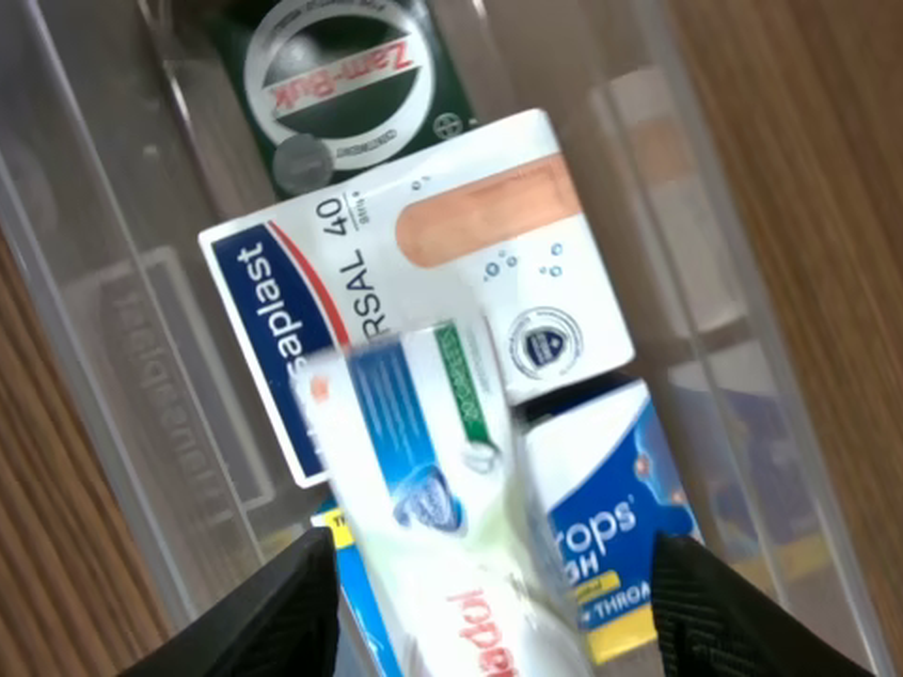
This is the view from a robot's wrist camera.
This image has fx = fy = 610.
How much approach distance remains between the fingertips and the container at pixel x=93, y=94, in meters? About 0.146m
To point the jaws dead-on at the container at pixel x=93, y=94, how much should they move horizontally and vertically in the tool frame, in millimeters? Left 142mm, then up 61mm
